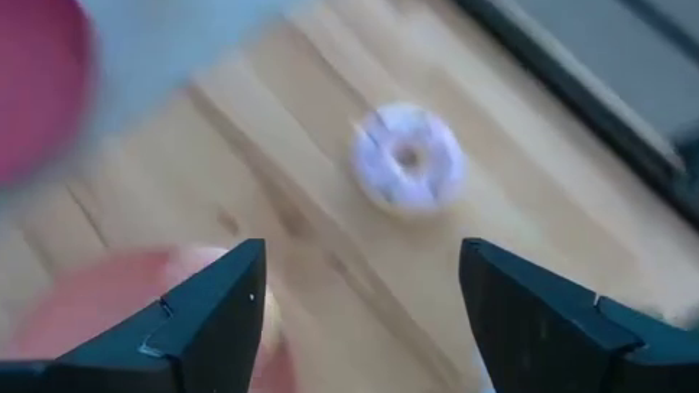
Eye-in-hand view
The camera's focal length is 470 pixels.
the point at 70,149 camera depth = 36.5 cm
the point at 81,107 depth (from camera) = 37.0 cm
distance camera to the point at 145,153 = 36.9 cm
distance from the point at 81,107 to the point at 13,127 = 5.5 cm
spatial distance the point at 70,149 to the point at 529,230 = 37.1 cm
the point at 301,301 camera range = 34.3 cm
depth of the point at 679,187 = 38.8 cm
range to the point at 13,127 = 36.2 cm
